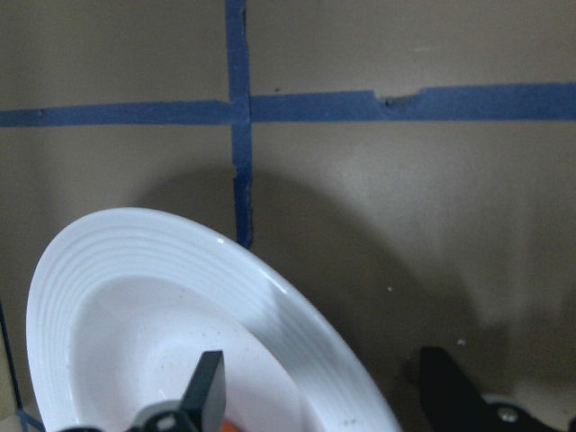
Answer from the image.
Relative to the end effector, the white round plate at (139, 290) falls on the left.
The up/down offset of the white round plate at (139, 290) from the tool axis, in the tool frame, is 23 millimetres up.
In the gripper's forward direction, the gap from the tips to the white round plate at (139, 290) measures 25 millimetres.
